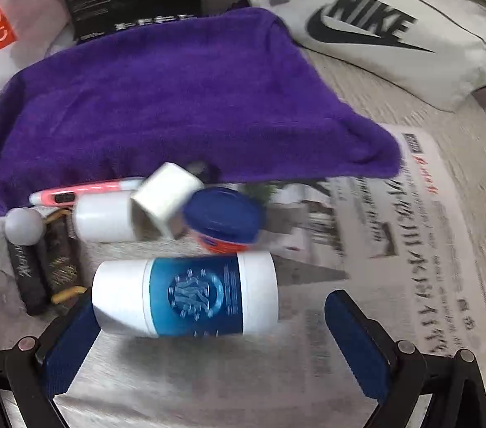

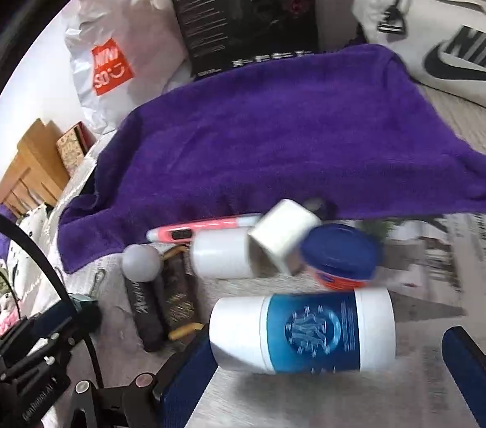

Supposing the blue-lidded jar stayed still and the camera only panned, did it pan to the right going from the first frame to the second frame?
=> no
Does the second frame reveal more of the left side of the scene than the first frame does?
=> yes
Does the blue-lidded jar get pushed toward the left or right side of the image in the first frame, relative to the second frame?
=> left
